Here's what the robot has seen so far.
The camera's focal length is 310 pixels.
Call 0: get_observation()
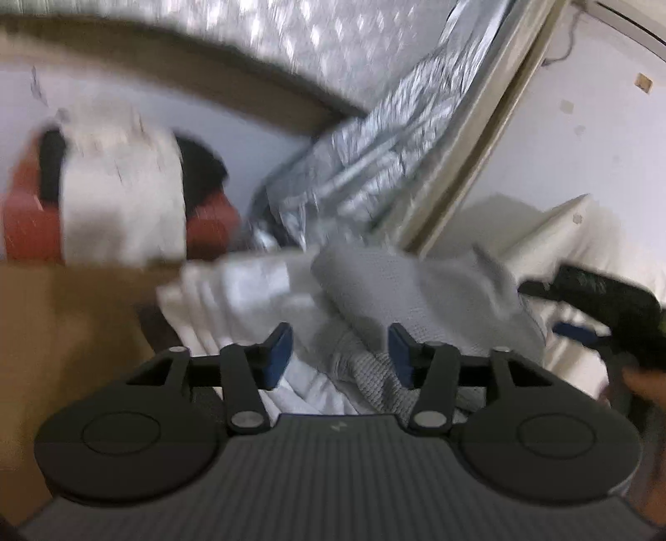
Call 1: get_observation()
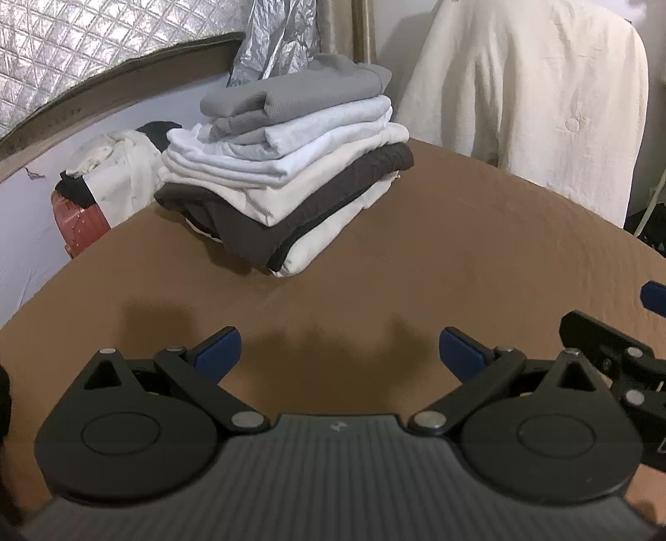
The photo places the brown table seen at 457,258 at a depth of 20.0 inches.
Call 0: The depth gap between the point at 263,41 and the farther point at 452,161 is 20.7 inches.
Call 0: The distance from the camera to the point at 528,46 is 34.5 inches.
